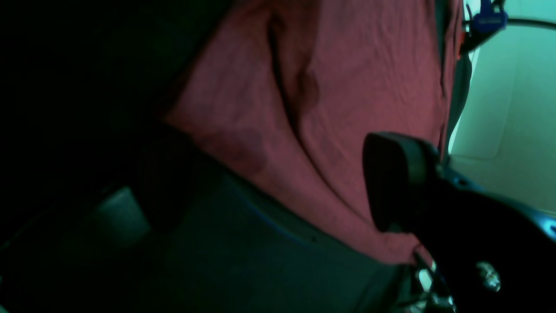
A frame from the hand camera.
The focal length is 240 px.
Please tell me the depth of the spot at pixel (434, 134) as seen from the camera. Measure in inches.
About 19.2 inches.

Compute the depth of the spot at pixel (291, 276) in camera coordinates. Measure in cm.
About 22.4 centimeters.

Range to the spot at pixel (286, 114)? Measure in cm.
About 17.8 centimeters.

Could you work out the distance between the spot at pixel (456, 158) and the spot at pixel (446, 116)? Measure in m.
About 0.254 meters.

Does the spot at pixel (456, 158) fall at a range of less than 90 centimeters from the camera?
Yes.

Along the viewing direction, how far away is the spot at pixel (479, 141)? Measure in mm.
About 662 millimeters.

